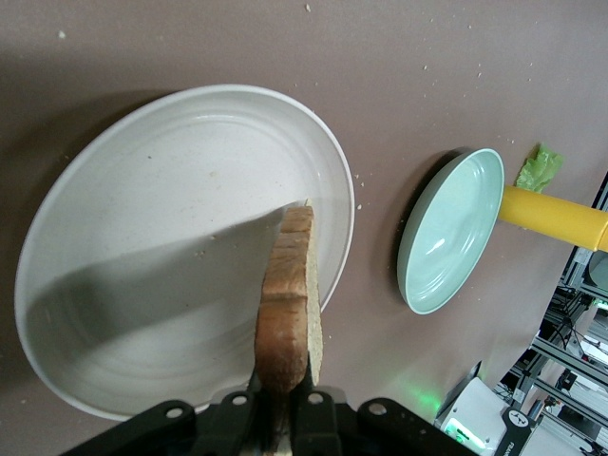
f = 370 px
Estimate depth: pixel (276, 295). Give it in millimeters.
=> Depth: 131 mm.
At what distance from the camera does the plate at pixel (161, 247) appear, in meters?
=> About 0.195 m from the camera.
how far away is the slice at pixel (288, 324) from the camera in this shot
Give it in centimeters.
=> I'd say 12.2 cm.
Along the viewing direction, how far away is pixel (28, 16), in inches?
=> Pixel (28, 16) sits about 5.3 in away.
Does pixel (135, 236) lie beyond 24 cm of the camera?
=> No
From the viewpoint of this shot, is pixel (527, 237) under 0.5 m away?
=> No
